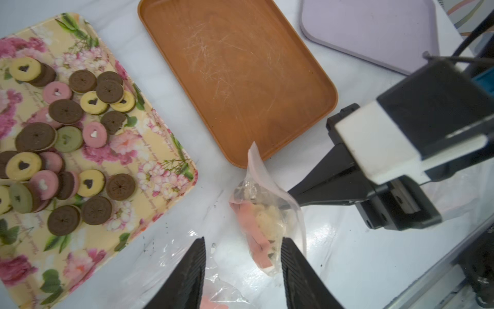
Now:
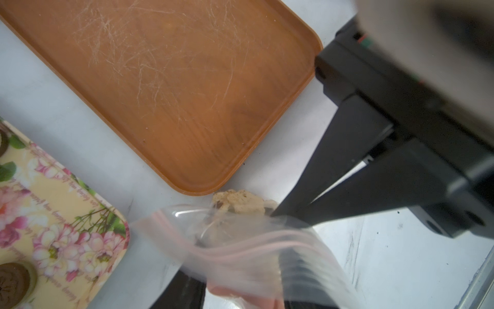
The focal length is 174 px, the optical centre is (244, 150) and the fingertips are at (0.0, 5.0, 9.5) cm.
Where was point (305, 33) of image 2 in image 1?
[328, 86]
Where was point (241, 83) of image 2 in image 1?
[279, 106]
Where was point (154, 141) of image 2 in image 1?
[219, 127]
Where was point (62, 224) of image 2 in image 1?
[156, 161]
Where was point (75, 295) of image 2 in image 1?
[155, 206]
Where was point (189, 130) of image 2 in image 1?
[241, 127]
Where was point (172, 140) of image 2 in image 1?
[229, 130]
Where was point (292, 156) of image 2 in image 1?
[299, 169]
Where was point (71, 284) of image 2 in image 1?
[154, 198]
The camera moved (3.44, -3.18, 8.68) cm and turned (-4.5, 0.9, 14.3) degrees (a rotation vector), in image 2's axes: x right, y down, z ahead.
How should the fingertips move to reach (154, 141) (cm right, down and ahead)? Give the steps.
In image 1: (219, 127)
Lens distortion: small
Corrected for the turn = (219, 127) rotated by (4.5, -0.9, -14.3) degrees = (209, 120)
Parallax in x = 209 − 154 = 55 px
Pixels from centre = 209 − 244 = -35 px
Depth = (focal length × move right − pixels from centre × move ahead) / parallax = (174 × 3.44 − (-35) × 8.68) / 55 = (598.56 − (-303.8)) / 55 = 902.36 / 55 = 16.4 cm
Right of the camera = (x − centre x) × depth / focal length = (154 − 244) × 16.4 / 174 = -8.5 cm
Down from the camera = (y − centre y) × depth / focal length = (141 − 150) × 16.4 / 174 = -0.8 cm
Offset = (right, down, depth) − fingertips = (-8.5, -0.8, 16.4) − (0.0, 5.0, 9.5) = (-8.5, -5.8, 6.9) cm
Between the fingers? no
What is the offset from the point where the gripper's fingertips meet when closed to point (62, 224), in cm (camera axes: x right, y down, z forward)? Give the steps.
In image 1: (156, 161)
Lens distortion: small
Corrected for the turn = (156, 161) rotated by (4.5, -0.9, -14.3) degrees = (157, 169)
Parallax in x = 157 − 62 = 95 px
Pixels from centre = 157 − 244 = -87 px
Depth = (focal length × move right − pixels from centre × move ahead) / parallax = (174 × 3.44 − (-87) × 8.68) / 95 = (598.56 − (-755.16)) / 95 = 1353.72 / 95 = 14.2 cm
Right of the camera ≈ -14.9 cm
Down from the camera ≈ 5.7 cm
Offset = (right, down, depth) − fingertips = (-14.9, 5.7, 14.2) − (0.0, 5.0, 9.5) = (-14.9, 0.7, 4.7) cm
Between the fingers? no
